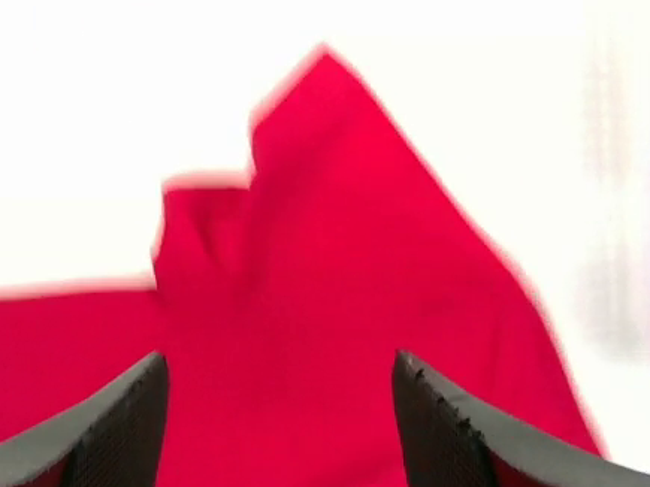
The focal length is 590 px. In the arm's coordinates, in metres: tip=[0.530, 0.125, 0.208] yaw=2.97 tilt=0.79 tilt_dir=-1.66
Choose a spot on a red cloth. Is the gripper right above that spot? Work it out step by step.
Red cloth: at (336, 262)
Where the gripper would land: (309, 280)
Gap right in the image: about 0.015 m
Gap up in the image: about 0.011 m
Image right, in the arm's axes = (cos(yaw), sin(yaw)) = (cos(2.97), sin(2.97)) = (-0.985, 0.171)
Image up, in the arm's axes = (-sin(yaw), cos(yaw)) = (-0.171, -0.985)
Move = gap right * image right + gap up * image up = 0.015 * (-0.985, 0.171) + 0.011 * (-0.171, -0.985) = (-0.017, -0.008) m
New position = tip + move = (0.530, 0.125) + (-0.017, -0.008) = (0.513, 0.117) m
Distance to move = sqrt((-0.017)^2 + (-0.008)^2) = 0.019 m
Lined up (within 0.02 m)? 0.019 < 0.02, so yes
